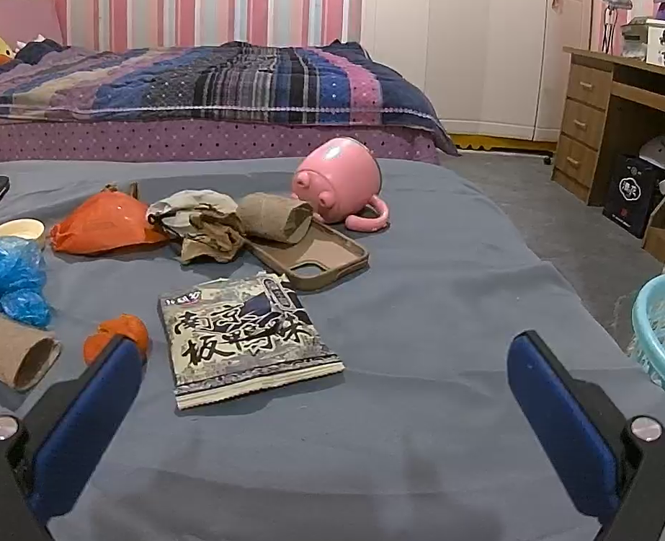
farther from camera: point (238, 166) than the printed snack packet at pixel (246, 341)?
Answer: Yes
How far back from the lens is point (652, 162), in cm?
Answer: 158.0
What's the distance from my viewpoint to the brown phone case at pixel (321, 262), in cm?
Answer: 37.1
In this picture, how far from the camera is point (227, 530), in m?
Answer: 0.172
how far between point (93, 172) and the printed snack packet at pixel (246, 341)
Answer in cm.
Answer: 39.2
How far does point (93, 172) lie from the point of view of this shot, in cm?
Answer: 50.4
